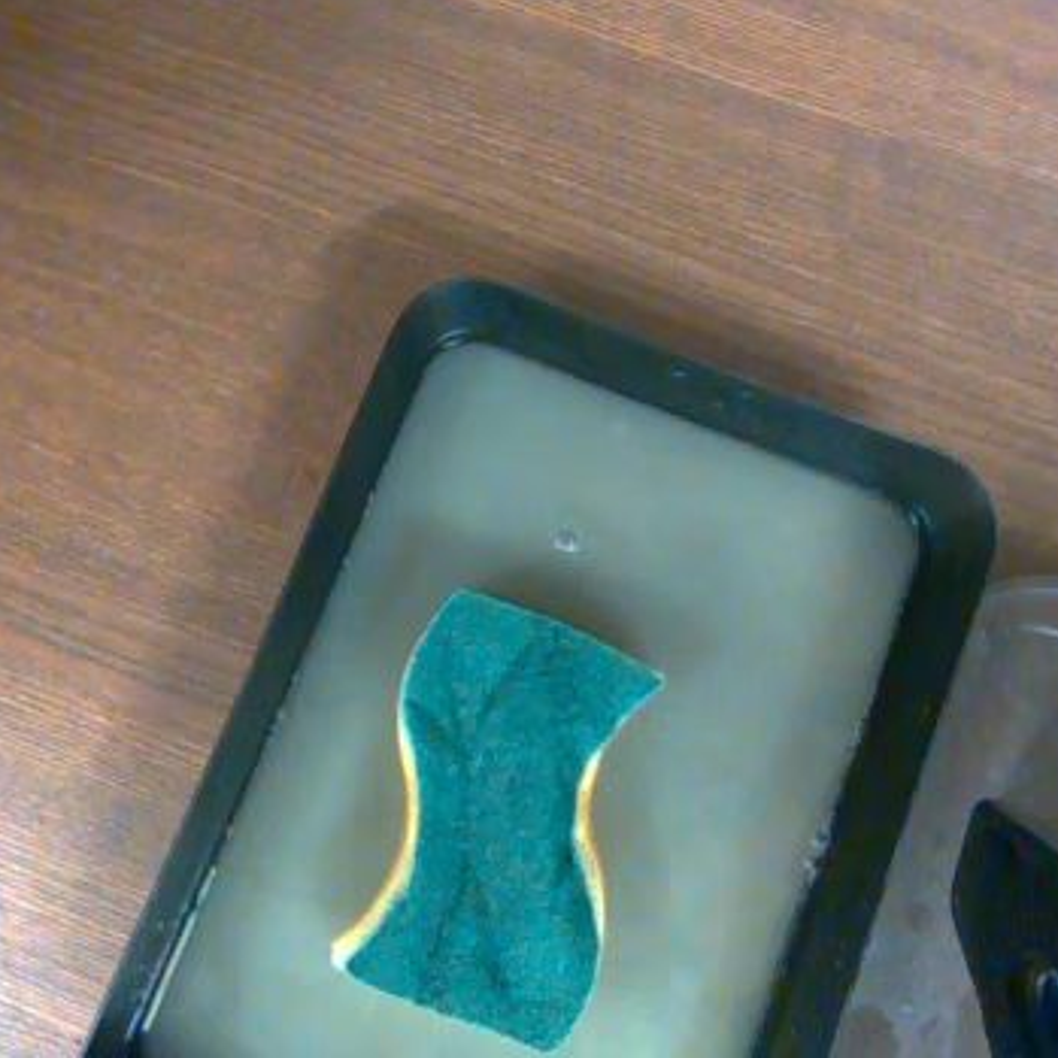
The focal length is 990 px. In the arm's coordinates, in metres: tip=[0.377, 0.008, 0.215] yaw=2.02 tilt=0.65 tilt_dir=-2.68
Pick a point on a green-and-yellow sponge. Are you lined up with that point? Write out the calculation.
Green-and-yellow sponge: at (480, 932)
Where the gripper would land, going straight down: (478, 759)
Error right in the image ≈ 0.001 m
Error up in the image ≈ -0.047 m
Image right, in the arm's axes = (cos(yaw), sin(yaw)) = (cos(2.02), sin(2.02)) = (-0.434, 0.901)
Image up, in the arm's axes = (-sin(yaw), cos(yaw)) = (-0.901, -0.434)
Move = error right * image right + error up * image up = 0.001 * (-0.434, 0.901) + (-0.047) * (-0.901, -0.434) = (0.042, 0.021) m
Target = tip + move = (0.377, 0.008) + (0.042, 0.021) = (0.419, 0.029) m
Length of the move = sqrt(0.042^2 + 0.021^2) = 0.047 m
Lined up (within 0.02 m)? 0.047 >= 0.02, so no
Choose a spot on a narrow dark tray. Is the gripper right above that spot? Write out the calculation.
Narrow dark tray: at (459, 313)
Where the gripper would land, going straight down: (478, 759)
Error right in the image ≈ -0.008 m
Error up in the image ≈ 0.139 m
Image right, in the arm's axes = (cos(yaw), sin(yaw)) = (cos(2.02), sin(2.02)) = (-0.434, 0.901)
Image up, in the arm's axes = (-sin(yaw), cos(yaw)) = (-0.901, -0.434)
Move = error right * image right + error up * image up = -0.008 * (-0.434, 0.901) + 0.139 * (-0.901, -0.434) = (-0.122, -0.068) m
Target = tip + move = (0.377, 0.008) + (-0.122, -0.068) = (0.255, -0.060) m
Length of the move = sqrt((-0.122)^2 + (-0.068)^2) = 0.140 m
Lined up (within 0.02 m)? 0.140 >= 0.02, so no
